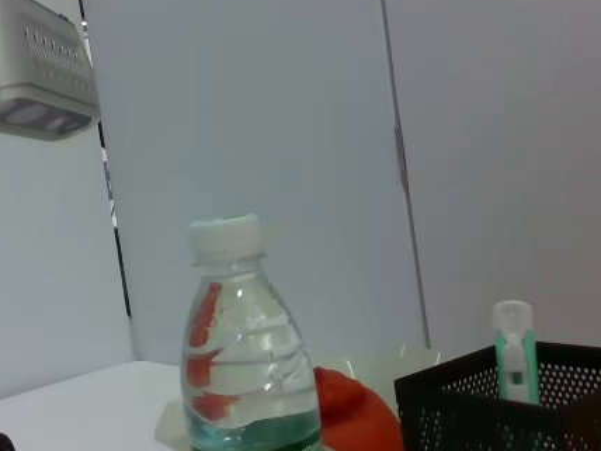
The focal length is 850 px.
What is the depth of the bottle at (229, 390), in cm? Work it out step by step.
Physical size ≈ 5.6 cm
Edges: (184, 397), (313, 380)
Apparent size = √((313 - 184)² + (397 - 380)²) = 130 px
Distance from the camera = focal length × physical size / apparent size = 850 × 5.6 / 130 = 36.6 cm
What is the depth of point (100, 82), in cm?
91.7
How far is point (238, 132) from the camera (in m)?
0.76
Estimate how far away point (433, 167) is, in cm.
60.3
